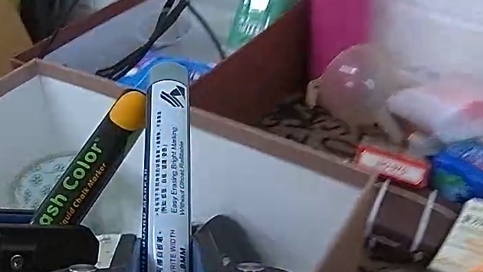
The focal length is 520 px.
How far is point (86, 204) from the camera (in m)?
0.192
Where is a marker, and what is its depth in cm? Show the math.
Position in the image: (76, 191)
Endpoints: (79, 150), (112, 175)
Apparent size = sqrt((112 - 79)^2 + (175 - 150)^2) = 41 px
Physical size: about 1.6 cm
Distance from the camera = focal length * physical size / apparent size = 520 * 1.6 / 41 = 20.3 cm
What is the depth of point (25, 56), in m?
0.493
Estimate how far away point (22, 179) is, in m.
0.416
